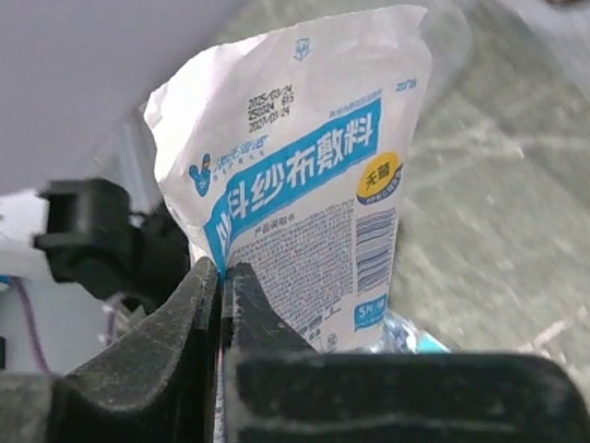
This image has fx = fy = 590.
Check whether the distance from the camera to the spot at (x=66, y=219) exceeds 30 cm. yes
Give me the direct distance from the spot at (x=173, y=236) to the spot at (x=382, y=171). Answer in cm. approx. 42 cm
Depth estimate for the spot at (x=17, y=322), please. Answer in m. approx. 0.77 m
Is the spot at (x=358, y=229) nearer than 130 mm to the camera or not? no
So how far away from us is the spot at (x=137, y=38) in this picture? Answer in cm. approx. 69 cm
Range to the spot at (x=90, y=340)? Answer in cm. approx. 64 cm
